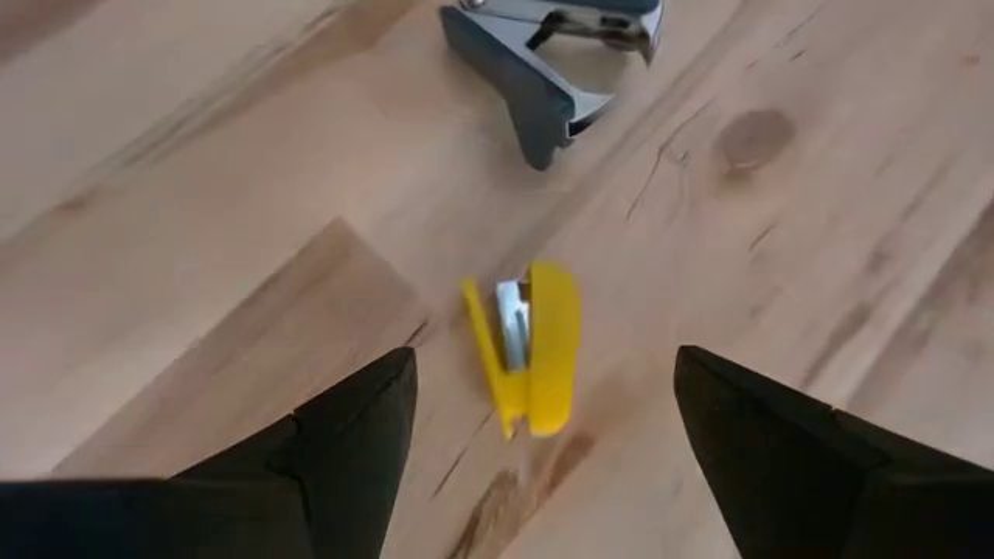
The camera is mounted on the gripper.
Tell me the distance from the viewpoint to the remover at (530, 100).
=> 123mm
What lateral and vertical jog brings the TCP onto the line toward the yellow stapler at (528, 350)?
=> left 6mm, up 0mm
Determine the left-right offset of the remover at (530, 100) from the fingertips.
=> left 5mm
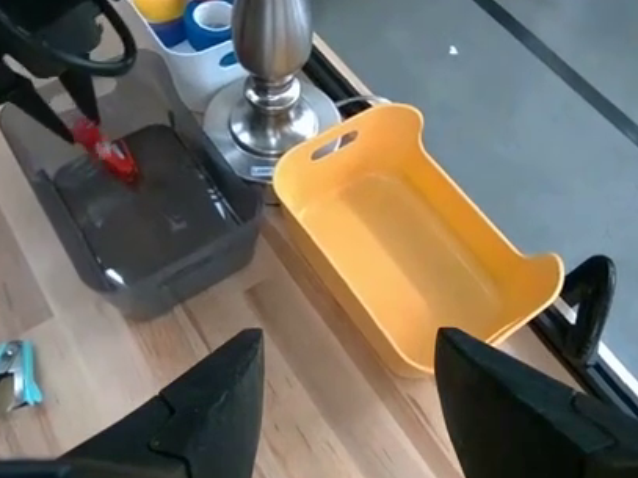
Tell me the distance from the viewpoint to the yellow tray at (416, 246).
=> 446mm
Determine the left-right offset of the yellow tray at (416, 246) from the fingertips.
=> right 82mm
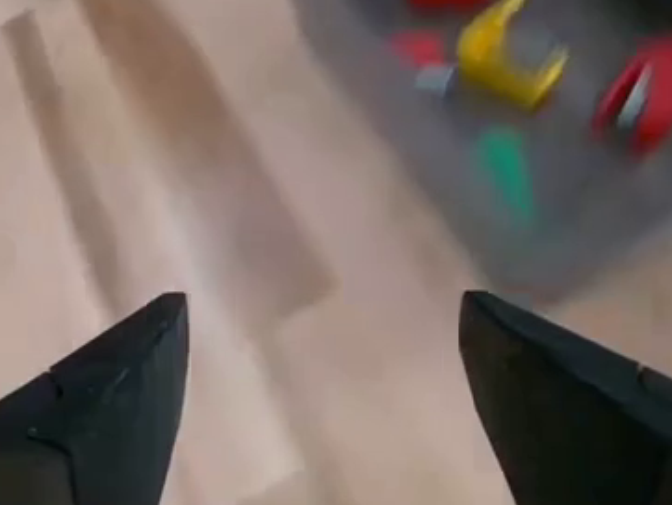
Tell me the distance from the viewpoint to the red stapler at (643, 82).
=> 228mm
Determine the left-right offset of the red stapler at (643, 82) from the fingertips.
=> right 129mm
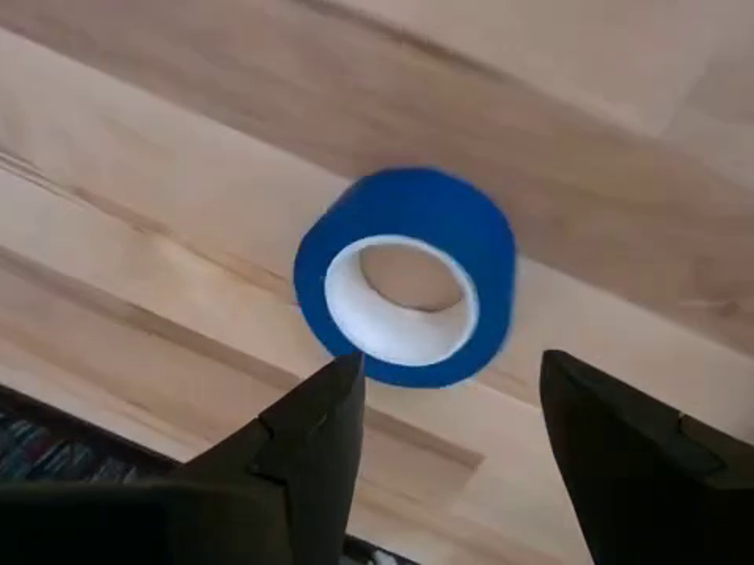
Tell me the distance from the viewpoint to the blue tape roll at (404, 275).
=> 168mm
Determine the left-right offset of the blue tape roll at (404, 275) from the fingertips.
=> left 13mm
